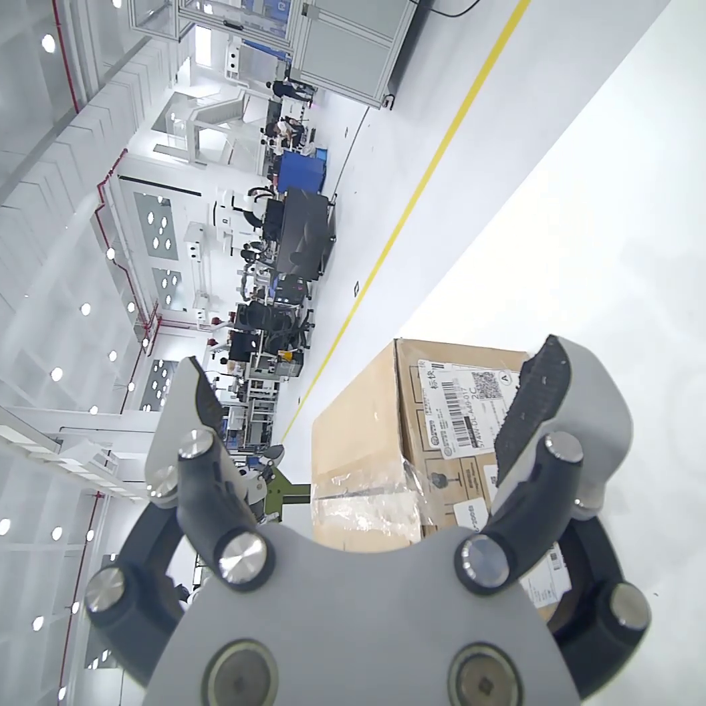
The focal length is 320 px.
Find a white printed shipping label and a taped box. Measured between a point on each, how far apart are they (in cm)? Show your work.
White printed shipping label: pixel (466, 403), depth ≈ 27.4 cm
Taped box: pixel (404, 462), depth ≈ 24.4 cm
Offset in the image plane ≈ 6.9 cm
Depth offset = 27.4 − 24.4 = 3.0 cm
Distance = √(offset in the image plane² + depth offset²) = √(6.9² + 3.0²) = 7.5 cm
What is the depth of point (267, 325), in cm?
426.2
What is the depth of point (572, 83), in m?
1.035
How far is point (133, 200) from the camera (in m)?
5.922
